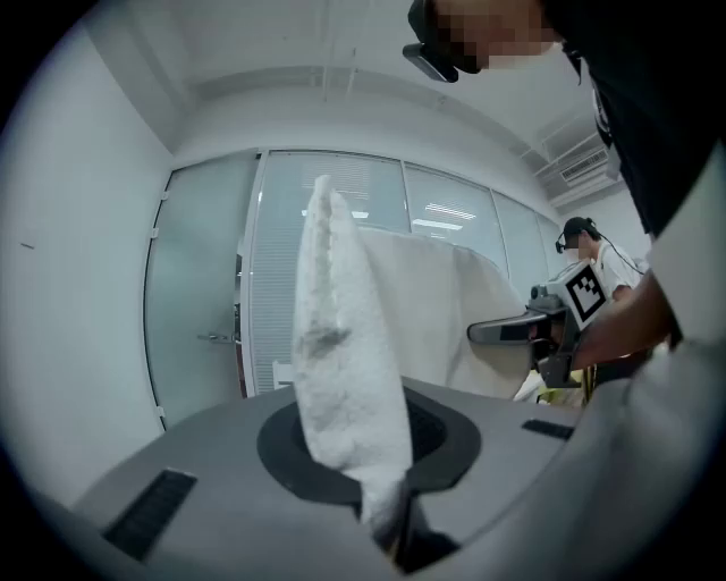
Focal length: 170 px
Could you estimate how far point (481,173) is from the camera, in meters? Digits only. 1.453
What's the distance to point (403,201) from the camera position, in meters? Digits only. 1.209
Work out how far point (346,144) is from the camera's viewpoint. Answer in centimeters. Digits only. 115.6
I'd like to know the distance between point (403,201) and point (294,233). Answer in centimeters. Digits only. 83.3
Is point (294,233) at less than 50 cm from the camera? Nope.
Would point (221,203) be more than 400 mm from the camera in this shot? Yep.
